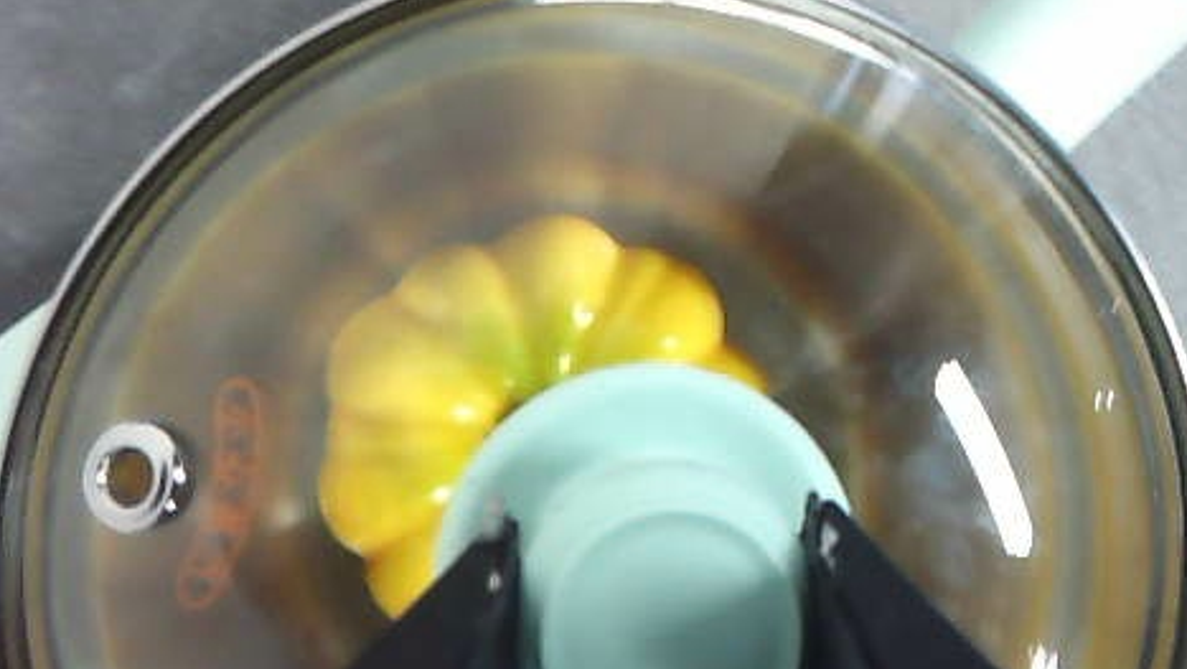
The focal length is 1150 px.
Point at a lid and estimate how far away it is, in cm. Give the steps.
Location: (535, 171)
Opposite edges: (12, 430), (1173, 345)
Size in pixels = √((1173 − 12)² + (430 − 345)²) = 1164 px
Physical size ≈ 15.6 cm
Distance from the camera = focal length × physical size ÷ size in pixels = 1150 × 15.6 ÷ 1164 = 15.4 cm
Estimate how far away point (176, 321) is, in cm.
15.6
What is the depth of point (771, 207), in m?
0.172
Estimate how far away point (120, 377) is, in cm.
15.3
